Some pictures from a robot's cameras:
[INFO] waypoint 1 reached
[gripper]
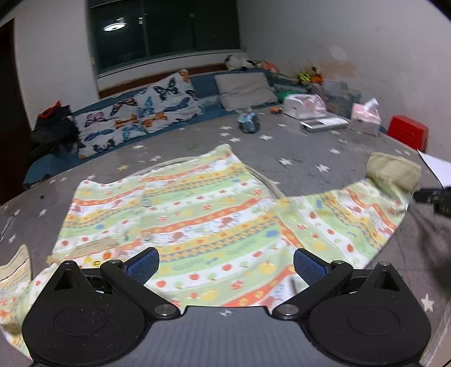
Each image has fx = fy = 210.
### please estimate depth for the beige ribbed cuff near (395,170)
Roughly 0.8 feet.

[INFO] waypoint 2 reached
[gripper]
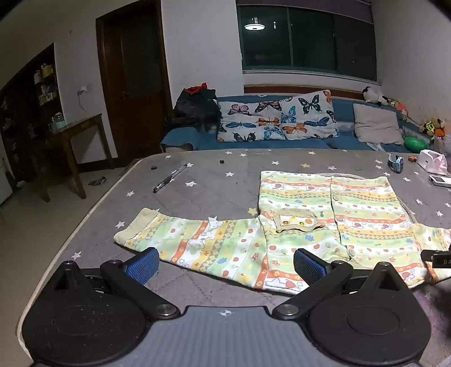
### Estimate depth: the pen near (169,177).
It's roughly 1.7 feet from the lens.

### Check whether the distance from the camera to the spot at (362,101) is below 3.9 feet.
no

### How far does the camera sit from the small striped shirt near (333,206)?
Close to 1.2 feet.

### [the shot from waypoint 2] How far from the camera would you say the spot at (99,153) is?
7.9 feet, roughly.

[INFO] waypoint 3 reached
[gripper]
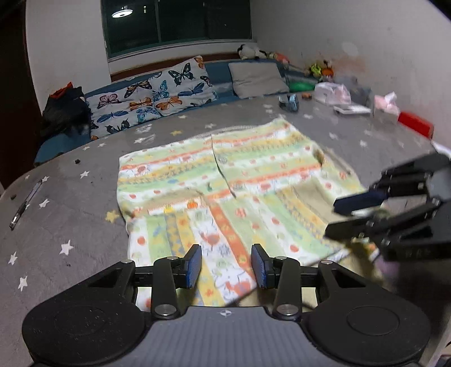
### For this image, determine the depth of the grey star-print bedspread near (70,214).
Roughly 0.8 feet from the viewpoint.

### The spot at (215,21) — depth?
About 7.0 feet from the camera.

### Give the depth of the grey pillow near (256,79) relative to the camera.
I'd say 6.2 feet.

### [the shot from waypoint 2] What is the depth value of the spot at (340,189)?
Maybe 1.4 feet.

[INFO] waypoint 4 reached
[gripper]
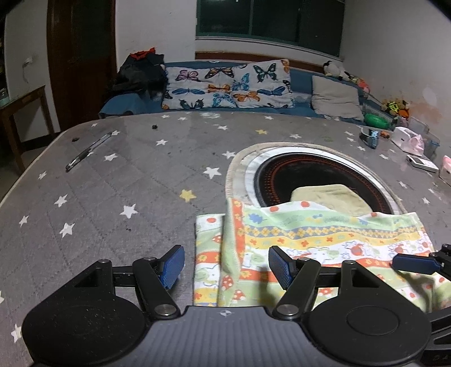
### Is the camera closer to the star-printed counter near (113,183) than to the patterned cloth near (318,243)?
no

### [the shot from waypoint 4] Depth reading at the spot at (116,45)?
Estimated at 4.6 feet.

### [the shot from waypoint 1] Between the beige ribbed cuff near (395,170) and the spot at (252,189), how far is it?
About 0.8 feet.

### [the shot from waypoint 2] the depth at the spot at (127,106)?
I'd say 7.0 feet.

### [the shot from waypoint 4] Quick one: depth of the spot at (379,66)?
It's roughly 5.2 feet from the lens.

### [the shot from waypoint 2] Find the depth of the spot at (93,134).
The camera is 7.4 feet from the spot at (93,134).

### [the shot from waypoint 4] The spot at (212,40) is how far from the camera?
It's 6.2 feet away.

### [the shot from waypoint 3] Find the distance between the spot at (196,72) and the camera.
Somewhere near 5.4 feet.

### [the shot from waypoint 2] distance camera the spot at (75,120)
It's 7.0 feet away.

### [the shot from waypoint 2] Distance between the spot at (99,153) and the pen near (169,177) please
The distance is about 8.2 feet.

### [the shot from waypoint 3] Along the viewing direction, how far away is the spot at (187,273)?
0.3 feet from the camera.

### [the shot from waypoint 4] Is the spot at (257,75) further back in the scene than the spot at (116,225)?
yes

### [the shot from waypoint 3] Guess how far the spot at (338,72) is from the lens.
The spot at (338,72) sits about 5.4 feet away.

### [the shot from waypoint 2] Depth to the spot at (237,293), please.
Looks like 0.8 feet.

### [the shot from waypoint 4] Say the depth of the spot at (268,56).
I'd say 6.4 feet.

